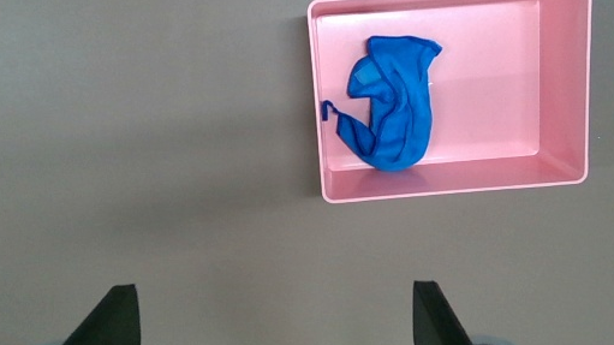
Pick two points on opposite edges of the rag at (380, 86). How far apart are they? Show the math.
Actual size ≈ 17.0 cm
Endpoints: (371, 164), (387, 37)
Size in pixels = √((387 − 371)² + (164 − 37)²) = 128 px
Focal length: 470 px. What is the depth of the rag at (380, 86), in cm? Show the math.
Distance from the camera = focal length × actual size / size in pixels = 470 × 17.0 / 128 = 62.4 cm
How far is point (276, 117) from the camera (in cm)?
64.4
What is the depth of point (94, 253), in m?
0.68
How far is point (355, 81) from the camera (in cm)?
61.9
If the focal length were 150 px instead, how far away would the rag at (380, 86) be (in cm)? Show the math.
Distance from the camera = focal length × actual size / size in pixels = 150 × 17.0 / 128 = 19.9 cm
